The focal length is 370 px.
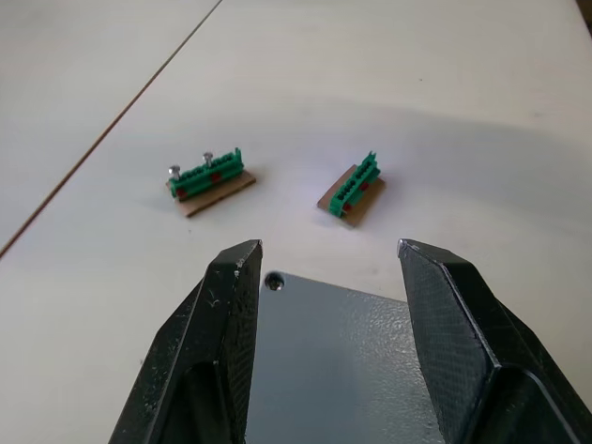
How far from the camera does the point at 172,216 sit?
0.734 ft

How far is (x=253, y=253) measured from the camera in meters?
0.088

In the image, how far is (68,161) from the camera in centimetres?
24.7

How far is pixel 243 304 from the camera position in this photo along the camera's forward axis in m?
0.075

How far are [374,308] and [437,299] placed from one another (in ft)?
0.191

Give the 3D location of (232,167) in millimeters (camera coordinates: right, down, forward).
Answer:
(-40, -34, 234)

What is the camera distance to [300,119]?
0.918ft

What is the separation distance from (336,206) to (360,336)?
10.4 centimetres

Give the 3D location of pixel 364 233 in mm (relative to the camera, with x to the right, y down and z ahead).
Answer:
(40, 7, 219)

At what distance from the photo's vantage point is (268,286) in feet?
0.452

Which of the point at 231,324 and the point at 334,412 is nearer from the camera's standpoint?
the point at 231,324

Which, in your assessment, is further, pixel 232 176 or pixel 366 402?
pixel 232 176

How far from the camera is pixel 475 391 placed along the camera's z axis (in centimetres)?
6.1

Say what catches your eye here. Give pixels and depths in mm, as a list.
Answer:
- lid [346, 359]: 122 mm

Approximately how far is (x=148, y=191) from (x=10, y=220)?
0.081 m

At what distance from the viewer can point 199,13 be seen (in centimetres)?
38.0

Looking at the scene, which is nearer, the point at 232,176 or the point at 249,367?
the point at 249,367

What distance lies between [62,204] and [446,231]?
0.236 metres
